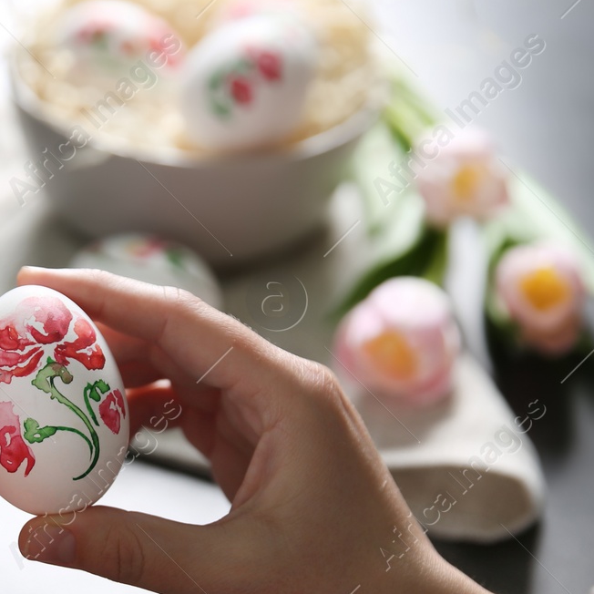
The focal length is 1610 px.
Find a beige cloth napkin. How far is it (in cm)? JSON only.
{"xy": [296, 284], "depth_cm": 55.9}
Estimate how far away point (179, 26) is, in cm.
57.7
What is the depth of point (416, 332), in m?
0.504
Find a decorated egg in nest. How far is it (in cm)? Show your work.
Location: (248, 82)
Edges: (191, 140), (305, 25)
Span in the image = √((305 - 191)² + (140 - 25)²) = 162 px
True span ≈ 5.2 cm
Distance = focal length × true span / span in the image = 1610 × 5.2 / 162 = 51.7 cm
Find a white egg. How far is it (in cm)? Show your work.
Location: (46, 404)
Edges: (25, 288), (63, 512)
Span in the image = √((63 - 25)² + (512 - 288)²) = 227 px
True span ≈ 5.8 cm
Distance = focal length × true span / span in the image = 1610 × 5.8 / 227 = 41.1 cm
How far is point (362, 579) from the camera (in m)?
0.404
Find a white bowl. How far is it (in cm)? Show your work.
Location: (193, 186)
Edges: (35, 162), (330, 194)
Span in the image = √((330 - 35)² + (194 - 162)²) = 297 px
True span ≈ 9.8 cm
Distance = focal length × true span / span in the image = 1610 × 9.8 / 297 = 53.1 cm
